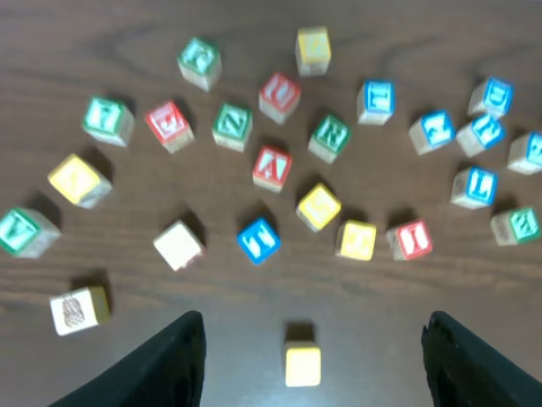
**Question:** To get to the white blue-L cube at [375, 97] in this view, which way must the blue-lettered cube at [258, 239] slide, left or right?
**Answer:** right

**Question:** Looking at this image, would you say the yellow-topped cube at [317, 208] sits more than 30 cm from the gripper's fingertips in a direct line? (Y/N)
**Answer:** N

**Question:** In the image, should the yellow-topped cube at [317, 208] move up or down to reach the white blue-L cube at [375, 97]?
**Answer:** up

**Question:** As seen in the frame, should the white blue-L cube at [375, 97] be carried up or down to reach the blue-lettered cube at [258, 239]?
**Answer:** down

